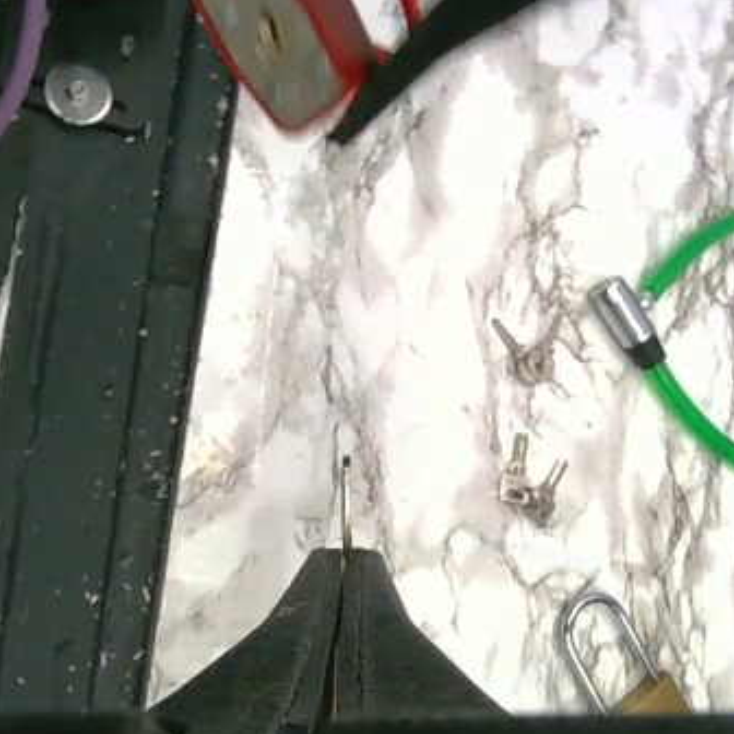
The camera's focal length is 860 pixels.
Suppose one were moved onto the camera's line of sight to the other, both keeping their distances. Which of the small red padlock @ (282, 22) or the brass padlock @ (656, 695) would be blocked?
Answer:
the brass padlock
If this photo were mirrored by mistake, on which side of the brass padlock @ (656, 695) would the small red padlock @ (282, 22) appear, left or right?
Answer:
right
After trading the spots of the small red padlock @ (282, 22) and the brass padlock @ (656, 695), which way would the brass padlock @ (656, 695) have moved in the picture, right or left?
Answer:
left
